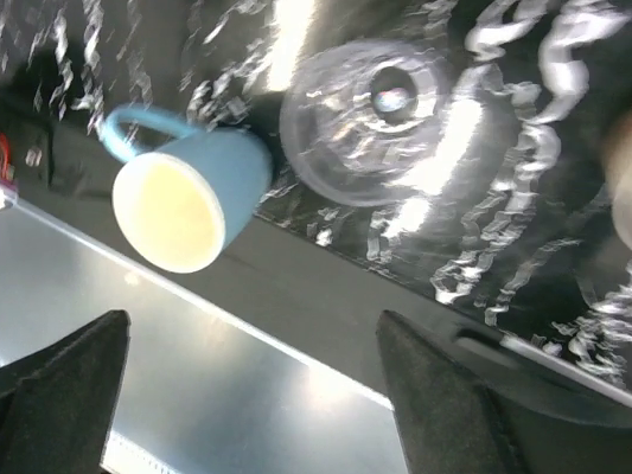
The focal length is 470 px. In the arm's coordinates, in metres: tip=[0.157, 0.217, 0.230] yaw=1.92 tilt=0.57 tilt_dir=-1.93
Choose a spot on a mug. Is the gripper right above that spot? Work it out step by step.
Mug: pixel (187, 196)
Going straight down, the gripper lands at: (393, 148)
Gap right in the image ≈ -0.103 m
Gap up in the image ≈ -0.016 m
Image right, in the arm's axes = (cos(yaw), sin(yaw)) = (cos(1.92), sin(1.92)) = (-0.342, 0.940)
Image up, in the arm's axes = (-sin(yaw), cos(yaw)) = (-0.940, -0.342)
Move = gap right × image right + gap up × image up = -0.103 × (-0.342, 0.940) + (-0.016) × (-0.940, -0.342) = (0.050, -0.091) m
Goal = tip + move = (0.157, 0.217) + (0.050, -0.091) = (0.207, 0.126) m
Length of the move = √(0.050² + (-0.091)²) = 0.104 m
Lined up (within 0.02 m)? 0.104 ≥ 0.02, so no
